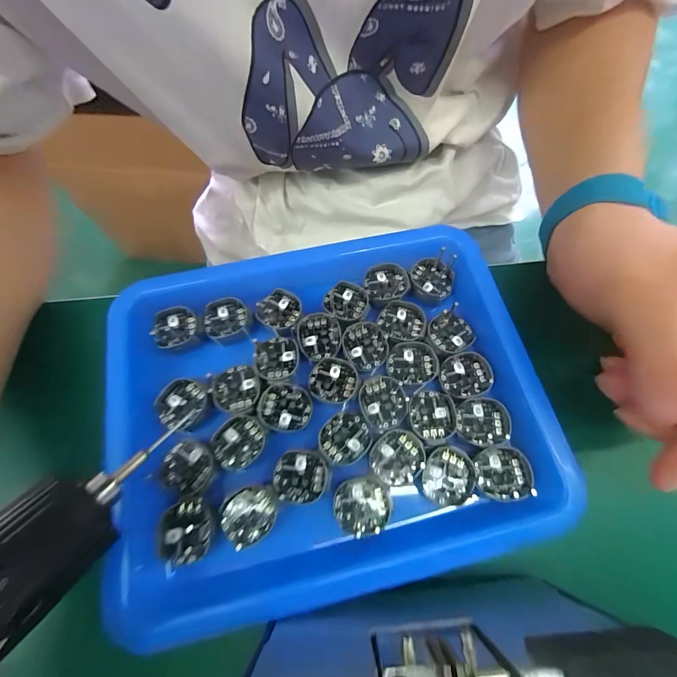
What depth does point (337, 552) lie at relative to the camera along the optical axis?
156 mm

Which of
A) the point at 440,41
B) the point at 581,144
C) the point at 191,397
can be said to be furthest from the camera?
the point at 581,144

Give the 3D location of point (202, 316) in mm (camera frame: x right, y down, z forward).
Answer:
(-81, -13, 198)

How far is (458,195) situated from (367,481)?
0.251m

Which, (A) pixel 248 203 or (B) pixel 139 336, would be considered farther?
(A) pixel 248 203

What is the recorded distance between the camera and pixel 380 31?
200 millimetres

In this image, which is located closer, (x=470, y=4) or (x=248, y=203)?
(x=470, y=4)

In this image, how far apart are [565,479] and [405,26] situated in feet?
0.856

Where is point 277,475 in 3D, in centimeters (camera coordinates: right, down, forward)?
(-3.1, 6.9, 16.8)

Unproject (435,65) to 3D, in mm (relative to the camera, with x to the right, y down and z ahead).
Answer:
(64, -180, 220)

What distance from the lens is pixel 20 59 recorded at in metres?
0.180

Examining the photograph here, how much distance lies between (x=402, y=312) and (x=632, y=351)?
0.354 feet

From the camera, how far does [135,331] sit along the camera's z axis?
18.4 centimetres

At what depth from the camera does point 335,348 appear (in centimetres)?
19.3

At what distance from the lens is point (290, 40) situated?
0.653 ft

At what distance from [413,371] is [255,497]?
10.5 centimetres

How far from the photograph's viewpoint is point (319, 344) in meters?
0.194

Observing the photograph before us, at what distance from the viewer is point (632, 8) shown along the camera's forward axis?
22.8cm

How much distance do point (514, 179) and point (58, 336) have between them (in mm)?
413

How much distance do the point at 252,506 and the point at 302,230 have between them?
24.3 centimetres

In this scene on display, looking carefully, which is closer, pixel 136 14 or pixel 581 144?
pixel 136 14

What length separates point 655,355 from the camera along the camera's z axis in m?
0.137

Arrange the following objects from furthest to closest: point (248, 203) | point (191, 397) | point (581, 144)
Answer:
point (248, 203)
point (581, 144)
point (191, 397)
